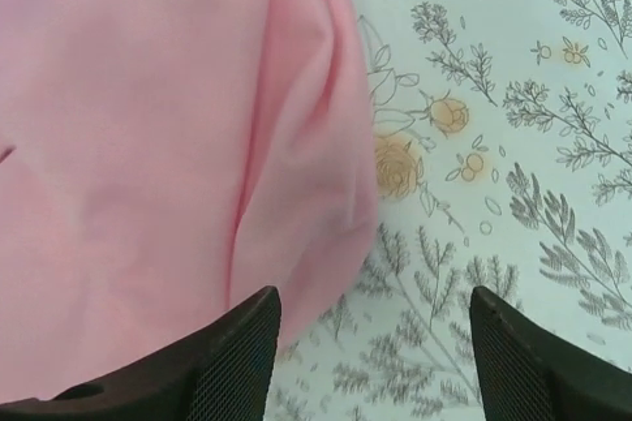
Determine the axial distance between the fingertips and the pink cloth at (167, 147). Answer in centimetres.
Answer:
7.0 centimetres
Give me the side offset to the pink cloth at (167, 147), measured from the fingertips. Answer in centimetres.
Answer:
8.1 centimetres to the left
